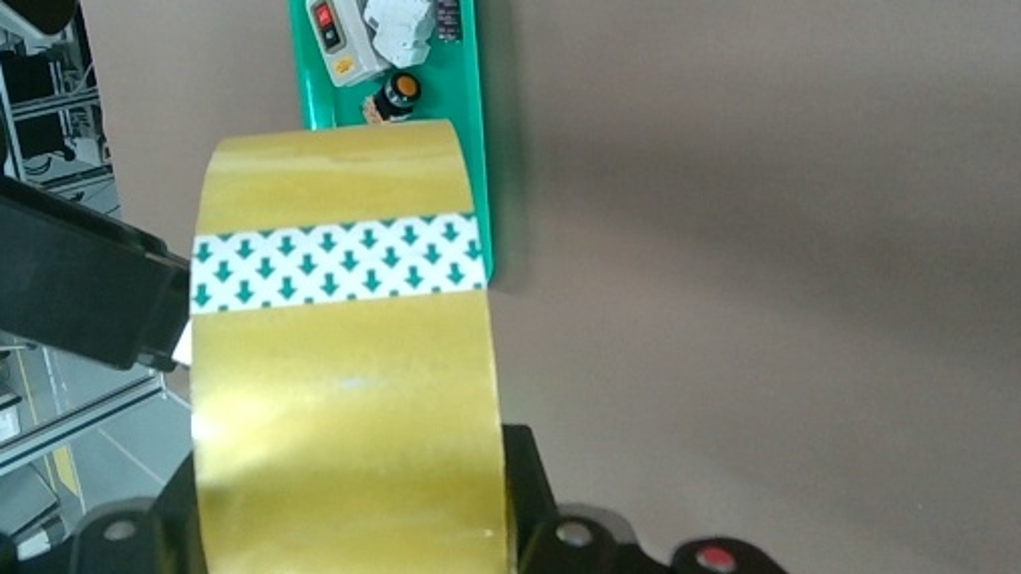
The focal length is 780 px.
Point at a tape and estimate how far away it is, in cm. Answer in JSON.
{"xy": [349, 450], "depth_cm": 12.9}
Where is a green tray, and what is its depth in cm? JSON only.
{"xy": [452, 71], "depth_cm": 75.0}
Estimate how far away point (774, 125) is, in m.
0.56
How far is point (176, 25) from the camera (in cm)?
110.0
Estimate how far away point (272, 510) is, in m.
0.13
